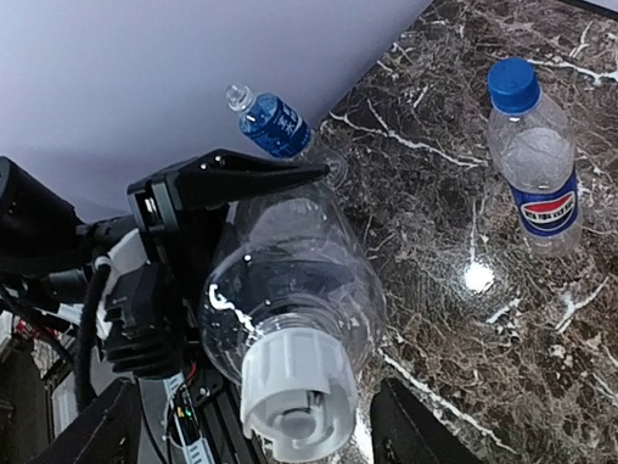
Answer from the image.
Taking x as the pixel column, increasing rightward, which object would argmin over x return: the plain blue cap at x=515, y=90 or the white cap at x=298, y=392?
the white cap
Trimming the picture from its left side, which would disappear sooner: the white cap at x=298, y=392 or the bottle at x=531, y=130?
the white cap
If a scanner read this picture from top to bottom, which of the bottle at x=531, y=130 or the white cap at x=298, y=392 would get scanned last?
the white cap
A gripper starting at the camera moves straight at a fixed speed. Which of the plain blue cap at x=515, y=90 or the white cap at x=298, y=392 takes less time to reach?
the white cap
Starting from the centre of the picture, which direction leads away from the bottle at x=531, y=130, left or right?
left
